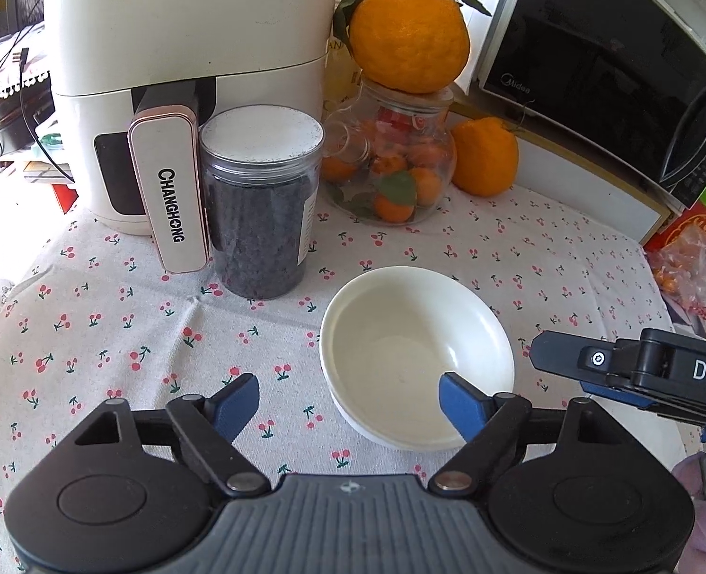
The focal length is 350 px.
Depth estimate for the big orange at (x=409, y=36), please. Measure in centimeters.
Approximately 19.4 cm.
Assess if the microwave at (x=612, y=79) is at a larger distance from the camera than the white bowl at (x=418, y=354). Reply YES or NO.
YES.
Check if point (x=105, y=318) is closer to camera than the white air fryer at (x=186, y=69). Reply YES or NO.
NO.
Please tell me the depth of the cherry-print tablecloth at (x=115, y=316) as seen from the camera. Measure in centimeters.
Approximately 22.0 cm.
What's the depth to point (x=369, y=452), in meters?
Approximately 0.203 m.
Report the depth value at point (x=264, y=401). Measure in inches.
Approximately 8.3 in.
